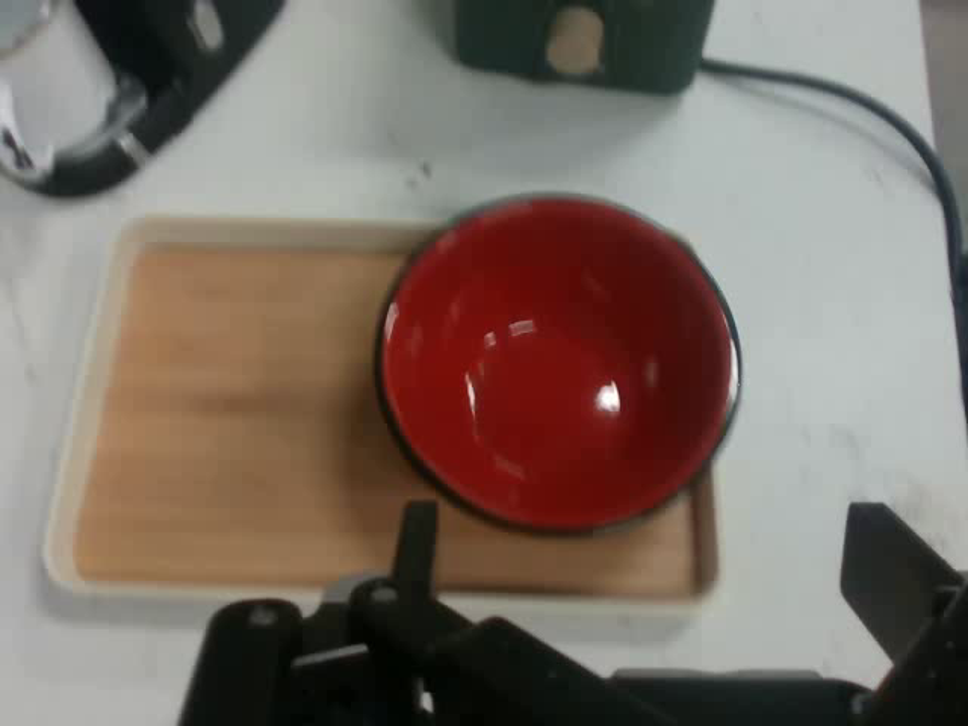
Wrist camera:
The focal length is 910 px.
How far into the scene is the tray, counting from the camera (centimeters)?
44.1 cm
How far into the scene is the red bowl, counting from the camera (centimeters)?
44.2 cm
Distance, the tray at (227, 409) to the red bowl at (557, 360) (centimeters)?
16.0 cm
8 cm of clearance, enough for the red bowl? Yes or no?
no
